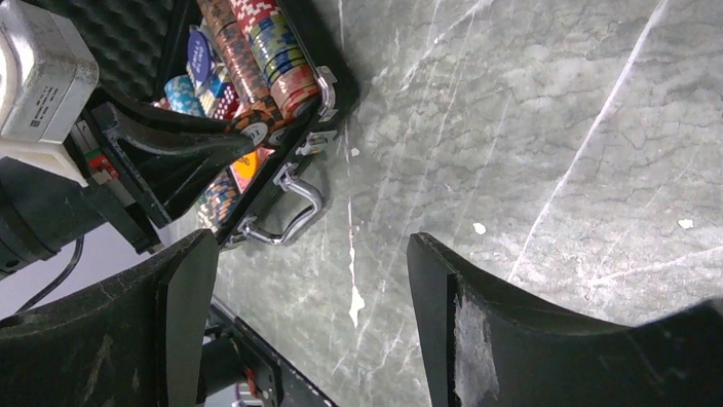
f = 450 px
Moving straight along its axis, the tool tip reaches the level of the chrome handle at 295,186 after one hundred forty-six millimetres.
